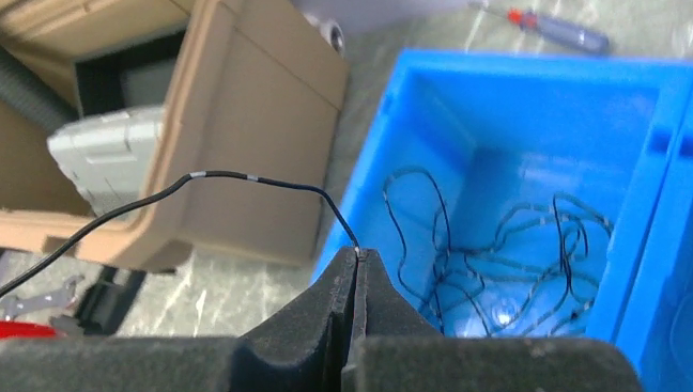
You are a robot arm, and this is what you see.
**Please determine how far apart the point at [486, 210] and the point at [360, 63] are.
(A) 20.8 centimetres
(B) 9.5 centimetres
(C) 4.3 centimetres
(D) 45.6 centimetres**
A

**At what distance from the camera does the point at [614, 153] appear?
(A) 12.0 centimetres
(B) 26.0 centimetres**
B

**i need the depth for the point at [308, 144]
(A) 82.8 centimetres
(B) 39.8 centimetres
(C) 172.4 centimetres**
B

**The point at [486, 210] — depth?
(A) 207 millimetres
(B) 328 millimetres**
B

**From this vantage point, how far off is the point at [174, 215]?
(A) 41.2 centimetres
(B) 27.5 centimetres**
B

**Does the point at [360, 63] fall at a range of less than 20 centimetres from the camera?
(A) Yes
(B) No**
B

